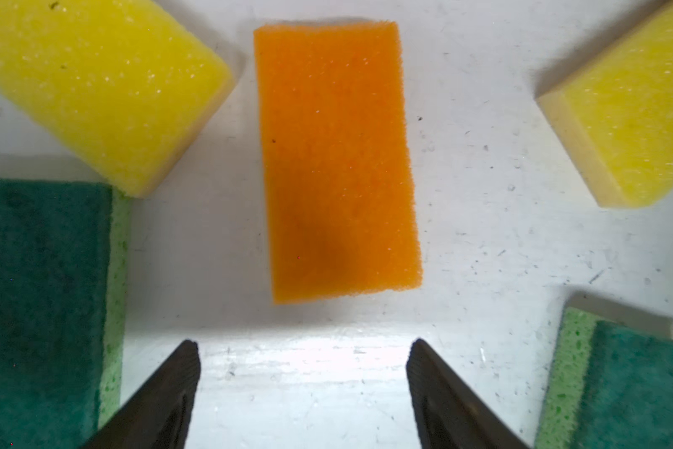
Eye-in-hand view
With only rightward moves allowed in the camera's view, which of the orange sponge at [337, 177] or the dark green sponge at [19, 313] should be moved to close the gap between them? Answer in JSON.
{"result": "the dark green sponge"}
Swinging the camera right or left: which one points it more at the dark green sponge at [19, 313]? Answer in JSON.
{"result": "left"}
If the photo were rotated 360 degrees, which side would the yellow sponge at [35, 12] end up on, left or right? Answer in JSON.
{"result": "left"}
If the photo were flipped upside down, which of the orange sponge at [337, 177] or the yellow sponge at [35, 12] would end up nearer the top edge? Answer in JSON.
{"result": "the orange sponge"}
If x increases rightward in the image, is the image x of the orange sponge at [337, 177] minus the image x of the yellow sponge at [35, 12] negative or positive? Answer in JSON.
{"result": "positive"}
